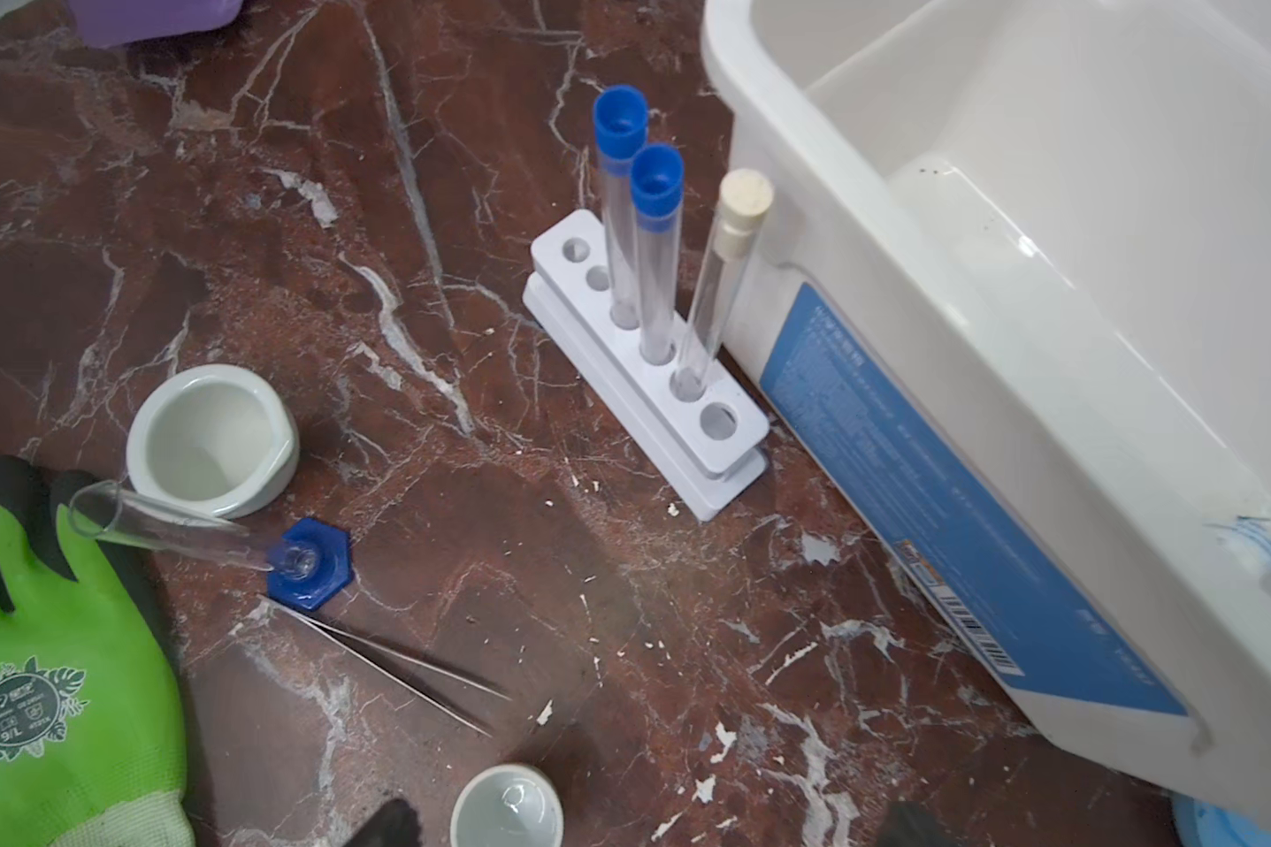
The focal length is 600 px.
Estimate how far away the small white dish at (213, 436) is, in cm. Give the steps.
Physical size ~ 7.6 cm
Edges: (138, 413), (296, 465)
Size in pixels = sqrt((296 - 138)**2 + (465 - 413)**2) = 166 px
Depth = focal length * physical size / size in pixels = 600 * 7.6 / 166 = 27.5 cm
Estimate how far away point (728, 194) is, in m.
0.167
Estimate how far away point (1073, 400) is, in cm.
14.6
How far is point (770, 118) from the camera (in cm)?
16.2
